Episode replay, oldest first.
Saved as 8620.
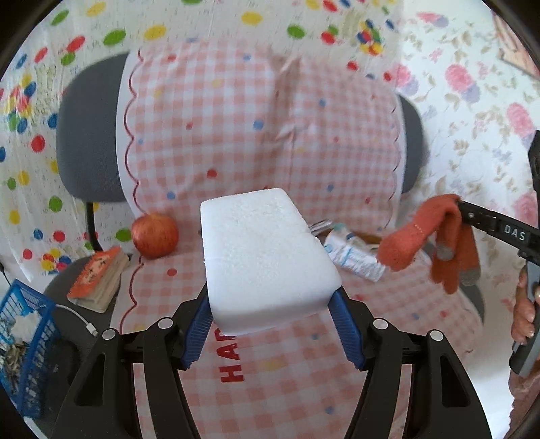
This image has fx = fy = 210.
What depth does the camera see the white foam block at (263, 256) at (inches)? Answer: 4.3 in
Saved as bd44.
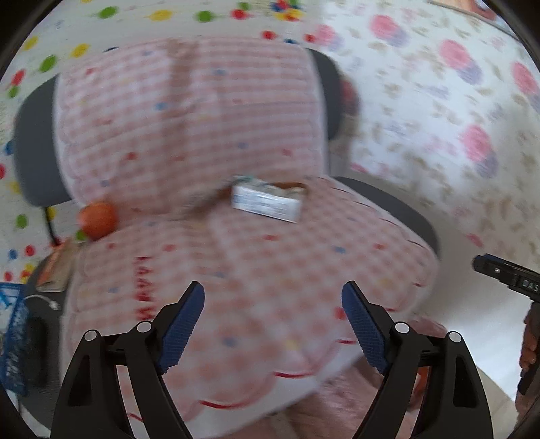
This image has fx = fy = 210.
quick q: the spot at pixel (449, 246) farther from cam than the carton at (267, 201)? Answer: yes
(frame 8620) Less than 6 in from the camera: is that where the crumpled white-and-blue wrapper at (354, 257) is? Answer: no
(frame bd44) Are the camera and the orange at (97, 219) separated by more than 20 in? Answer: no
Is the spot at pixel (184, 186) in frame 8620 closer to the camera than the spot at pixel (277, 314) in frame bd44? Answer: no
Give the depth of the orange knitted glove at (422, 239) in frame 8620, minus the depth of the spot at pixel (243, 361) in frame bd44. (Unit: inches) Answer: -1.2 in
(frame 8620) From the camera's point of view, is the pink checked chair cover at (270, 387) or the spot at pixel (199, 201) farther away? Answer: the spot at pixel (199, 201)
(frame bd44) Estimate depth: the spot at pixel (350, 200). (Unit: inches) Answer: 16.3 in
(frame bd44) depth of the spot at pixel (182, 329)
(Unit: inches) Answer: 3.1 in
